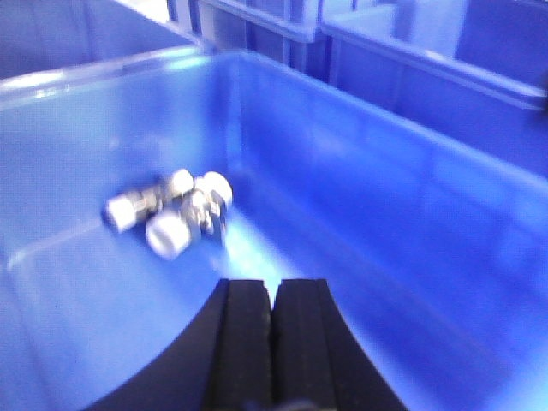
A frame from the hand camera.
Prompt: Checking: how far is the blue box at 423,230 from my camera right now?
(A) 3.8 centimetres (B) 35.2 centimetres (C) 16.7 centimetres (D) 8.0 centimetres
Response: (B)

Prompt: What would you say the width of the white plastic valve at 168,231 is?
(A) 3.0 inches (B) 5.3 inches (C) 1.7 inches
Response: (C)

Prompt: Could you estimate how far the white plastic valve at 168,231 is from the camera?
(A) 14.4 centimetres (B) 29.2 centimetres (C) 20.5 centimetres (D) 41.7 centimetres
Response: (D)

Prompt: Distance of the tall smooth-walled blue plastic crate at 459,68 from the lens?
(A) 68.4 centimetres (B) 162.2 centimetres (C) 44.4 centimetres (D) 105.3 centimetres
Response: (C)

